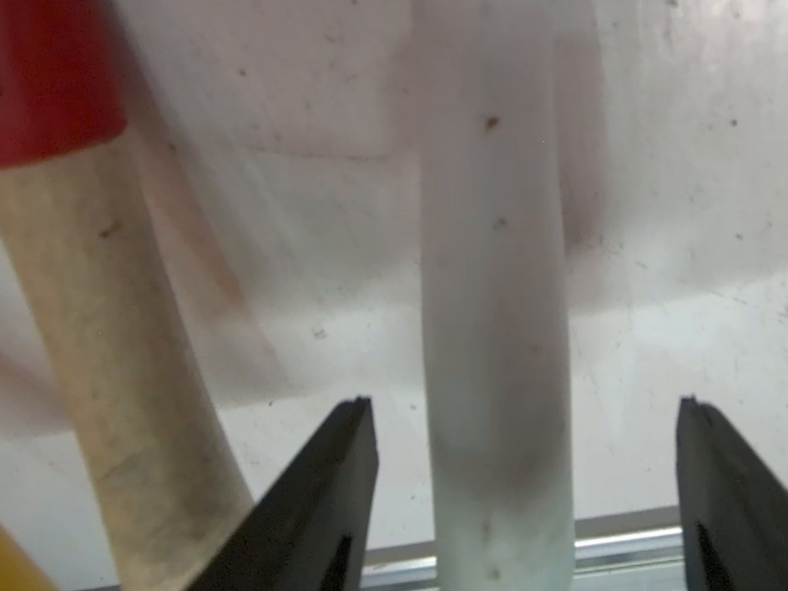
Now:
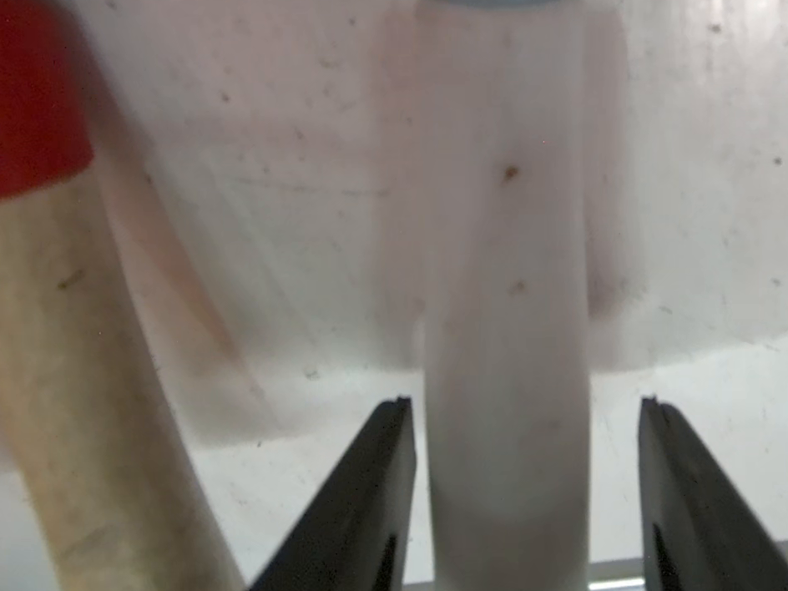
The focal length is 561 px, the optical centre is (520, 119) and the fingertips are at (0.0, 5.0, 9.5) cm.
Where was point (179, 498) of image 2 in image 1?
[204, 432]
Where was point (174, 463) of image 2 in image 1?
[198, 400]
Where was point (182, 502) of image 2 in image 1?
[206, 436]
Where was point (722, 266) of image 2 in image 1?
[690, 222]
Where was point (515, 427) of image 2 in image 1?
[499, 349]
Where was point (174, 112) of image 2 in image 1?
[197, 86]
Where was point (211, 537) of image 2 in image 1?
[230, 471]
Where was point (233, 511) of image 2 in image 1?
[245, 470]
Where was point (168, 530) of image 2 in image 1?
[194, 458]
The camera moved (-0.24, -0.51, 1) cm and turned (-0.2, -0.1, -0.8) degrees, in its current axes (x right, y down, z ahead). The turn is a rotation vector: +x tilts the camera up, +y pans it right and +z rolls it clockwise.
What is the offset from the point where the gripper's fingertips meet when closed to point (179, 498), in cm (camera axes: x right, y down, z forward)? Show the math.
In image 1: (204, 432)
Lens distortion: small
Corrected for the turn = (204, 432) rotated by (0.2, 0.1, 0.8) degrees = (202, 425)
Shift in y = 425 − 498 = -73 px
Pixels from centre = 425 − 119 = 306 px
Depth = (focal length × move down − pixels from centre × move ahead) / shift = (561 × (-0.51) − 306 × 1) / (-73) = (-286.11 − 306) / (-73) = -592.11 / (-73) = 8.1 cm
Right of the camera ≈ -4.9 cm
Down from the camera ≈ 5.2 cm
From the fingertips = (right, down, depth) − fingertips = (-4.9, 5.2, 8.1) − (0.0, 5.0, 9.5) = (-4.9, 0.2, -1.4) cm
Is that point where the fingertips would close? maybe
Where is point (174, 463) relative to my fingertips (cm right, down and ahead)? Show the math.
In image 1: (198, 400)
Lens distortion: small
Corrected for the turn = (198, 400) rotated by (0.2, 0.1, 0.8) degrees = (196, 393)
Shift in y = 393 − 463 = -70 px
Pixels from centre = 393 − 119 = 274 px
Depth = (focal length × move down − pixels from centre × move ahead) / shift = (561 × (-0.51) − 274 × 1) / (-70) = (-286.11 − 274) / (-70) = -560.11 / (-70) = 8.0 cm
Right of the camera ≈ -5.0 cm
Down from the camera ≈ 4.6 cm
From the fingertips = (right, down, depth) − fingertips = (-5.0, 4.6, 8.0) − (0.0, 5.0, 9.5) = (-5.0, -0.4, -1.5) cm
Is that point where the fingertips would close? maybe
